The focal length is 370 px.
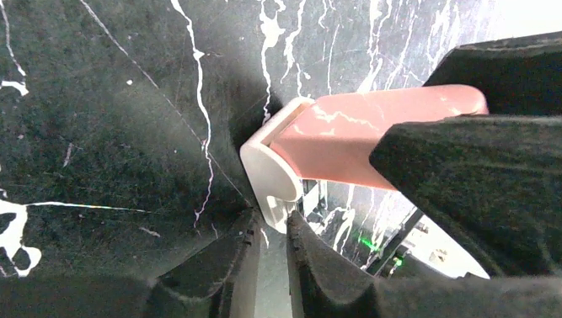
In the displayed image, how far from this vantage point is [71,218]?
88mm

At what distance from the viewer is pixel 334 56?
150 mm

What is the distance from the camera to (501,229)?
0.207 feet

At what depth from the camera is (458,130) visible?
6.1 centimetres

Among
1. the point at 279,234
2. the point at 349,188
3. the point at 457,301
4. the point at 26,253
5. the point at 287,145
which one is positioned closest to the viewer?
the point at 457,301

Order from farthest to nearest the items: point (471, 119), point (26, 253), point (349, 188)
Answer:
point (349, 188) → point (26, 253) → point (471, 119)

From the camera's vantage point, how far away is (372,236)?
1.015 feet

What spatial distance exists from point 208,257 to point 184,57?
52 mm

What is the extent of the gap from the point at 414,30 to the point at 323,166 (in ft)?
0.451

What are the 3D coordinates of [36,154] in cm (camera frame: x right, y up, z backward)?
(-5.2, 0.1, -7.6)

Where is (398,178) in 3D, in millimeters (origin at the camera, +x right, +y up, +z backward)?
(24, -4, -75)

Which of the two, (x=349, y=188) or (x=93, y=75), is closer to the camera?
(x=93, y=75)

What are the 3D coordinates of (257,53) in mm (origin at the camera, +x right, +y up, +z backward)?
(-7, 33, -115)

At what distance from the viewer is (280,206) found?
13.9cm

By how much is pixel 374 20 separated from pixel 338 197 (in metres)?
0.098

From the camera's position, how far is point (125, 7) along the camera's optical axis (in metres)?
0.079

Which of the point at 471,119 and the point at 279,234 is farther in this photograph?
the point at 279,234

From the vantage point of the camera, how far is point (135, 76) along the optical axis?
0.087m

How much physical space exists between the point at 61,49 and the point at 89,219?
0.043 m

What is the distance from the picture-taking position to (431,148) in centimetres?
6.4

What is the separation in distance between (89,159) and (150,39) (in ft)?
0.105

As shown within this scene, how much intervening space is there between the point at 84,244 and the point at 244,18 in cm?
7.6
